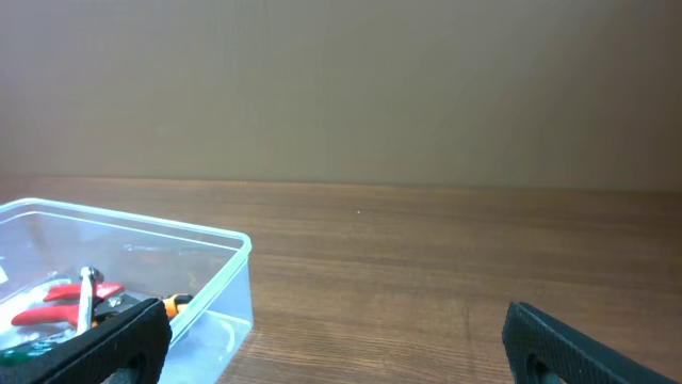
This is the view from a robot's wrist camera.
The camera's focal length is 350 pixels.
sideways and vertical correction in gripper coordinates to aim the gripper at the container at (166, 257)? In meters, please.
left 0.191 m, then down 0.154 m

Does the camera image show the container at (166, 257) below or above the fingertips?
above

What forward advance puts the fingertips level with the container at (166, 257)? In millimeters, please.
243 mm

